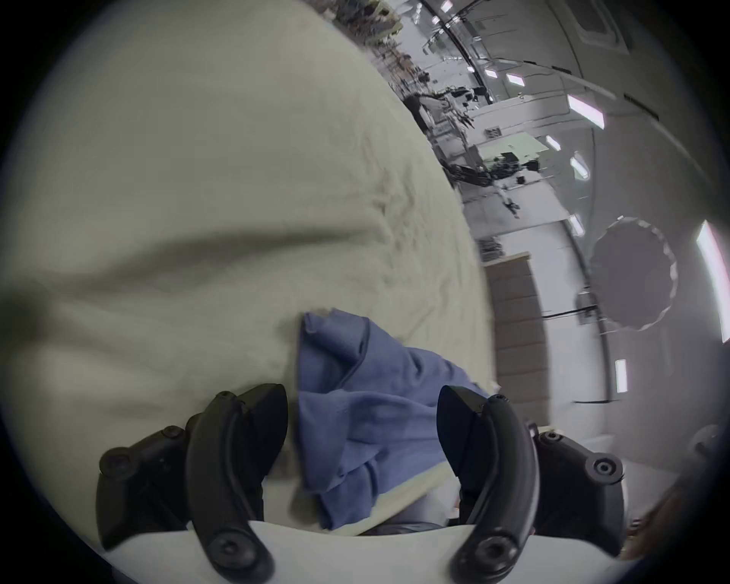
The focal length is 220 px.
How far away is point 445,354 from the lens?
30.1 centimetres

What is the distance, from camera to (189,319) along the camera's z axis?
0.064 m

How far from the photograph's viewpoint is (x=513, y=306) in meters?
1.173

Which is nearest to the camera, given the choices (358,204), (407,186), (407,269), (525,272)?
(358,204)

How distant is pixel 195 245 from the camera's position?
0.070m

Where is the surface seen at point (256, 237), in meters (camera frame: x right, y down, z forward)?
(-0.054, -0.028, 0.096)

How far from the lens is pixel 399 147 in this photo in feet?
1.145

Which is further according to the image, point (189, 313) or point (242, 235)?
point (242, 235)

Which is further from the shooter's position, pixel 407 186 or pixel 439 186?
pixel 439 186

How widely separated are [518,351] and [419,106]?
3.827 metres

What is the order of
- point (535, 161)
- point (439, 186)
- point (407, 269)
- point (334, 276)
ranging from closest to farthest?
point (334, 276), point (407, 269), point (439, 186), point (535, 161)

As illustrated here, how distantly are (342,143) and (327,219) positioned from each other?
0.107 metres

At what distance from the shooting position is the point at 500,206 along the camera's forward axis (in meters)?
2.813

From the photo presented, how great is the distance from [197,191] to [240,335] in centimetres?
6.8

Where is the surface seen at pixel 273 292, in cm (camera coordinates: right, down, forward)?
(-4.5, 0.0, 10.0)

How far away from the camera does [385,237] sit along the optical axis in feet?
0.679

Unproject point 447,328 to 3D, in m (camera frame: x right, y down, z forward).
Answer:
(0.133, 0.057, 0.330)

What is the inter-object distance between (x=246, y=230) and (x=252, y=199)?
0.063 ft

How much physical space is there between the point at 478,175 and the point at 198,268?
3.000 m

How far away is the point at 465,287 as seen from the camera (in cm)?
55.7

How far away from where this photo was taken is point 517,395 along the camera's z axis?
910 mm

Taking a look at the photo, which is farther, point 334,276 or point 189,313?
point 334,276

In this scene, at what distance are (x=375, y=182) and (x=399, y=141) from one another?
239 millimetres
